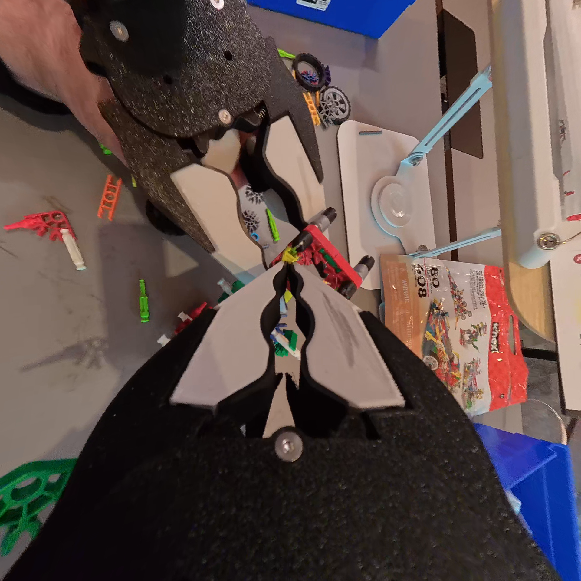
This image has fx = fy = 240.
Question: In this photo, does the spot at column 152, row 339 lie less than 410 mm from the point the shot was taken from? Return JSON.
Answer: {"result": true}

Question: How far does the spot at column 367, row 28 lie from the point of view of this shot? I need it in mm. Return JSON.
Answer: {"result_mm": 337}

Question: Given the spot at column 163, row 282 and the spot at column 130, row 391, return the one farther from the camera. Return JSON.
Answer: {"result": "spot at column 163, row 282"}

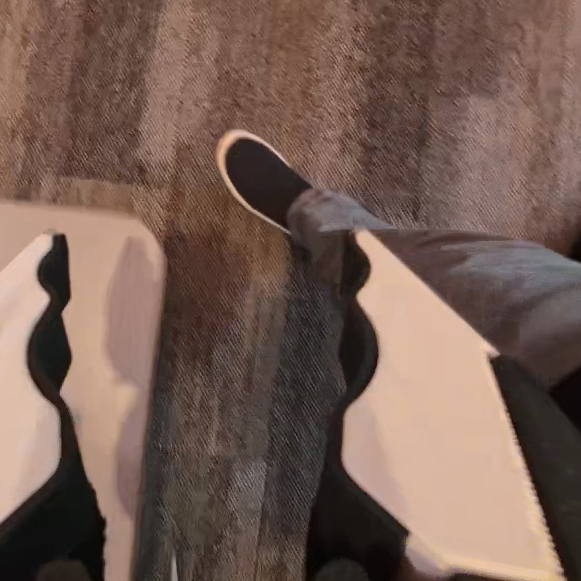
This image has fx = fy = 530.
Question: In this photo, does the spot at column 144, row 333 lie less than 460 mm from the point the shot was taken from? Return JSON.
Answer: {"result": true}

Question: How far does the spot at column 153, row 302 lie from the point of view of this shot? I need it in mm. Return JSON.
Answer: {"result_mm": 308}

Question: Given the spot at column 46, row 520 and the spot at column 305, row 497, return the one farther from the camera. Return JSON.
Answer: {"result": "spot at column 305, row 497"}

